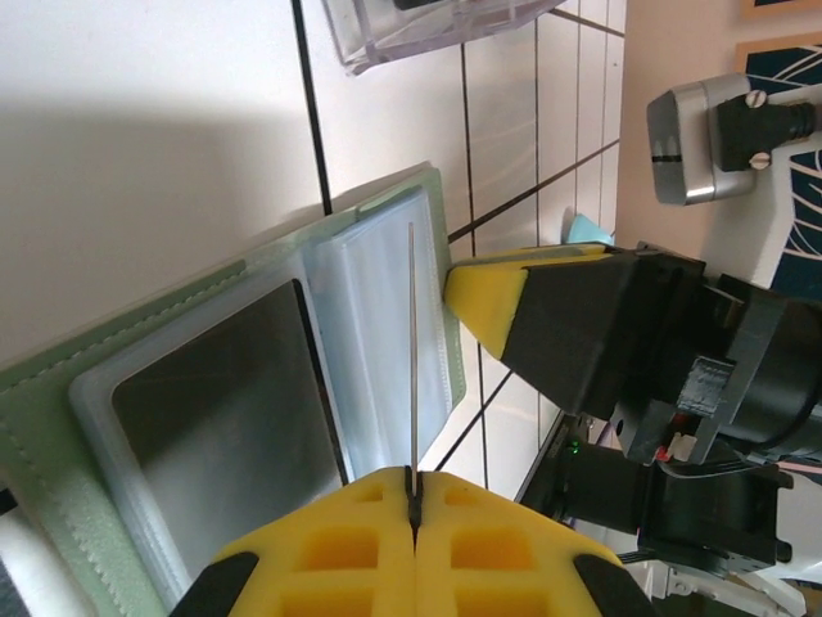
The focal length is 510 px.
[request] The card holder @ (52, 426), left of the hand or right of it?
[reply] left
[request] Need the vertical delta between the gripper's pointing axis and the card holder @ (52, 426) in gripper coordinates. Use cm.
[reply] up by 1.7
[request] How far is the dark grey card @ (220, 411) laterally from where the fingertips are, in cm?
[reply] left by 4.3
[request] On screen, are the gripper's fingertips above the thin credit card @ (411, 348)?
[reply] no
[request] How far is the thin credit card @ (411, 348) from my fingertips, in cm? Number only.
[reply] 9.3
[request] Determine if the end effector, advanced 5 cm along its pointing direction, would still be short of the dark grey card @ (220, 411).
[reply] no
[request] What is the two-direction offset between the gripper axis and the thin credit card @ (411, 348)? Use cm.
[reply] left by 0.1, then down by 2.2
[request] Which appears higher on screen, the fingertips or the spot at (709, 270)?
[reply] the spot at (709, 270)
